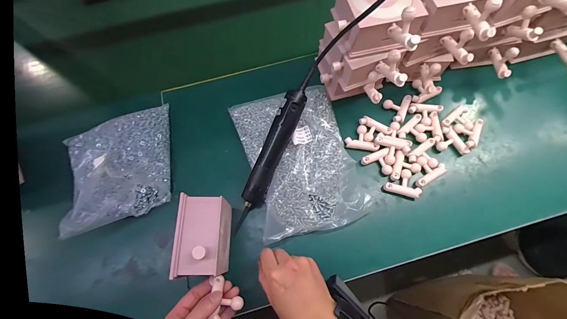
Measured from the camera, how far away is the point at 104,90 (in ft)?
2.240

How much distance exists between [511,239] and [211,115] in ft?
4.062

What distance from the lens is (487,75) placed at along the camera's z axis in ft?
1.723

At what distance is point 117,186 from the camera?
443 millimetres

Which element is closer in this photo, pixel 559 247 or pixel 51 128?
pixel 51 128

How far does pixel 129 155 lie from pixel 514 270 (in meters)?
1.367

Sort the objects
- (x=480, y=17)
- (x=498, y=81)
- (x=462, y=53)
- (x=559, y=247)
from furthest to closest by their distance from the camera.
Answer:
1. (x=559, y=247)
2. (x=498, y=81)
3. (x=462, y=53)
4. (x=480, y=17)

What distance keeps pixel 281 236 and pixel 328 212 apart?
0.094 meters

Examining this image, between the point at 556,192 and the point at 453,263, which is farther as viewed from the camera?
the point at 453,263

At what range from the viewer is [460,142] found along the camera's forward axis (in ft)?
1.559

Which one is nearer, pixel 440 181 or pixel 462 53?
pixel 462 53

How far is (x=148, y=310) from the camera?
16.70 inches

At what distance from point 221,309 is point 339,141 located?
328mm

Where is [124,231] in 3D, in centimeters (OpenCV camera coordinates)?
(-26.4, 11.9, 43.6)

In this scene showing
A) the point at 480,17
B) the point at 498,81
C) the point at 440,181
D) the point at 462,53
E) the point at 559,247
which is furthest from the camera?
the point at 559,247

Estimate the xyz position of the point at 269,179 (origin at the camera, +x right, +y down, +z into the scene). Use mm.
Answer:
(-23, 33, 434)

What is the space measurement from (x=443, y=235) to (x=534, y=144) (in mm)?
257

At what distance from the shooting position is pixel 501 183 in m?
0.461

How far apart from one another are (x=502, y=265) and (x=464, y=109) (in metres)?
0.917

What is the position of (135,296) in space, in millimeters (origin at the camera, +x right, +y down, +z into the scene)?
(-238, 220, 421)

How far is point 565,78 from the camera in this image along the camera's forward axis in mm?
532

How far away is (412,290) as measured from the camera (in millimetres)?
993

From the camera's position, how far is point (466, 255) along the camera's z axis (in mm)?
1075
